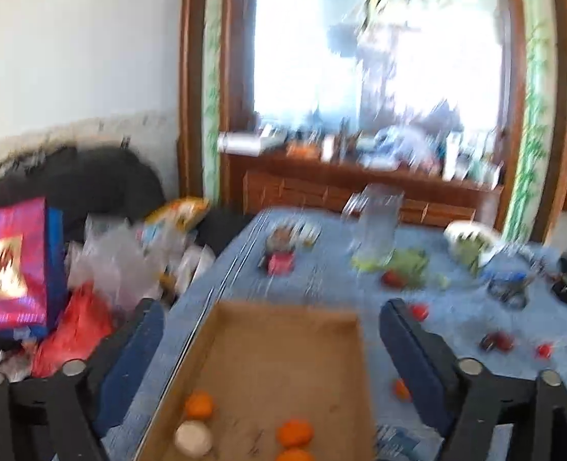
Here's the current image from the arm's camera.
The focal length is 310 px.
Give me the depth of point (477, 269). 56.5cm
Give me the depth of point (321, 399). 32.1cm
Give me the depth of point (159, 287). 86.9cm
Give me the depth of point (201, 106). 145.6cm
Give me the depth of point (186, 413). 28.6cm
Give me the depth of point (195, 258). 101.7cm
